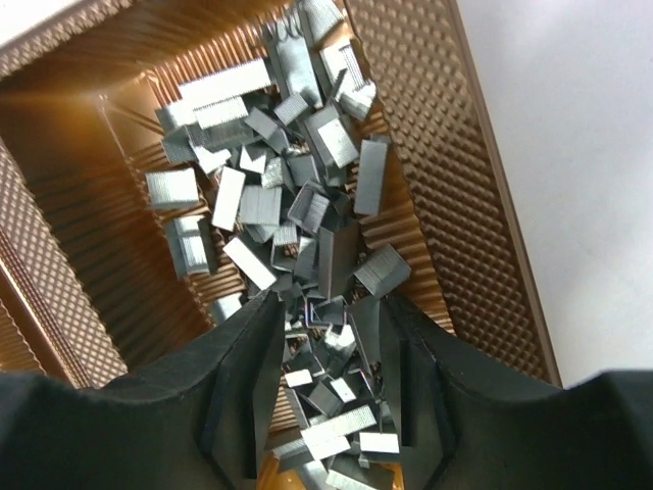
the brown two-compartment tray at column 49, row 293 offset left or right: Left by 8.4 cm.
